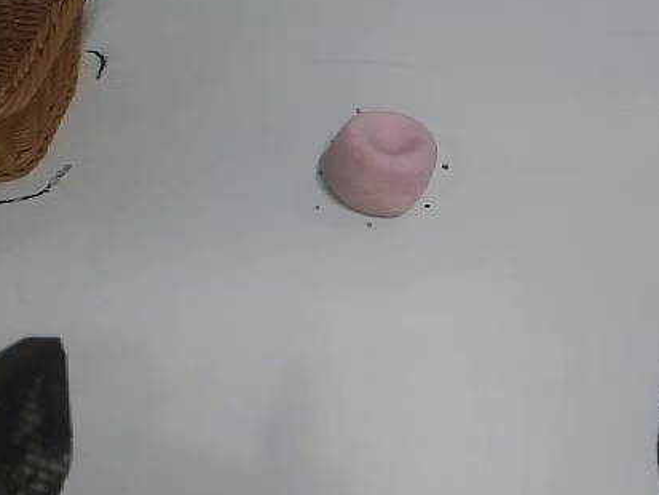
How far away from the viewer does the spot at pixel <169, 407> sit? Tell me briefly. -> Maybe 39.7 centimetres.
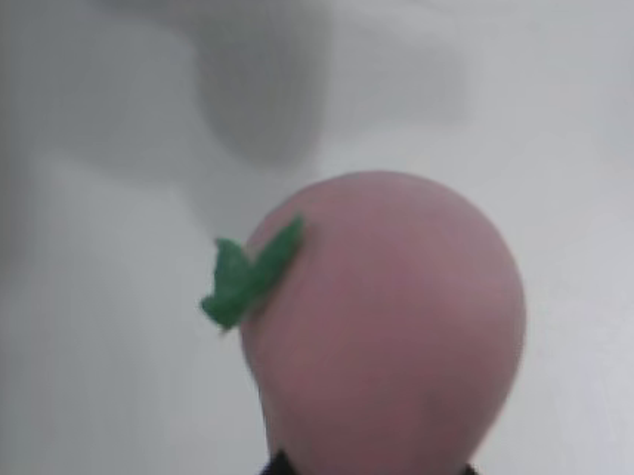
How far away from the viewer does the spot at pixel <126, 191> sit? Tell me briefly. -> Maybe 23.0 centimetres.
